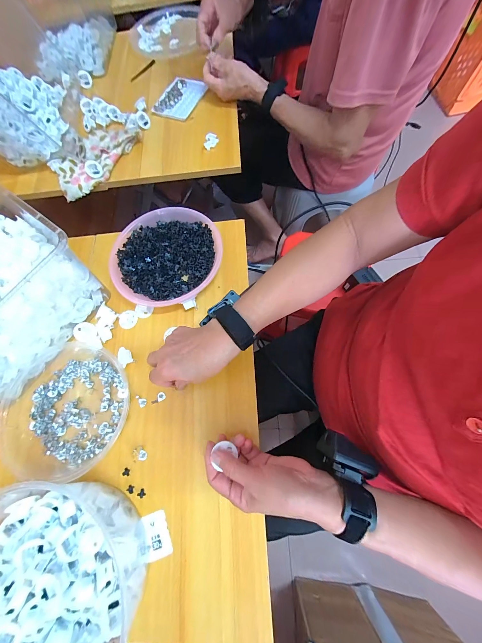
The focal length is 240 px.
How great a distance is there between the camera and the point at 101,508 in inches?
11.28

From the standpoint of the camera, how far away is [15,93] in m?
0.53

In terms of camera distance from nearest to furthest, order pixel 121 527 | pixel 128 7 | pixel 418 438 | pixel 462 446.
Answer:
pixel 462 446, pixel 418 438, pixel 121 527, pixel 128 7

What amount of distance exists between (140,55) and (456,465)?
1025 mm

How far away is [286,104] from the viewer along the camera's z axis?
526 mm

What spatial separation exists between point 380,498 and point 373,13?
651 mm

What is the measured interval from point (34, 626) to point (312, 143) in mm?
865

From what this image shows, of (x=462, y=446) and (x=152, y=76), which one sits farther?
(x=152, y=76)

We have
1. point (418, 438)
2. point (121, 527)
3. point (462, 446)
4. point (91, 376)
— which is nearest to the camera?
point (462, 446)

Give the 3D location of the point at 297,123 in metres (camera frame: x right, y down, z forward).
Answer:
(0.119, -0.424, 0.532)

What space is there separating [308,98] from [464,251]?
562 millimetres

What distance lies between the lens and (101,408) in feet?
1.16

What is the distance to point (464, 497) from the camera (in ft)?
0.73

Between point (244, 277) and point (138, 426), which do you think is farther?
point (244, 277)

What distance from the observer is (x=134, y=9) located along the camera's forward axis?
29.97 inches

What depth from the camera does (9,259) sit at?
1.230ft

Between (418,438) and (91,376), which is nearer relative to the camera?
(418,438)

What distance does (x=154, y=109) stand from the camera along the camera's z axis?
571 mm

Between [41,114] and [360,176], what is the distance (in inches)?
31.29

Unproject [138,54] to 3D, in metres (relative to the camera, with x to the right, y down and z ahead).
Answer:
(-0.270, -0.694, 0.630)

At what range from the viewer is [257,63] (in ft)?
3.47

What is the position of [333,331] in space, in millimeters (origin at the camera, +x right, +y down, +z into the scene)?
(150, 18, 401)

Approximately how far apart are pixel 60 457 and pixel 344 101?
747 mm
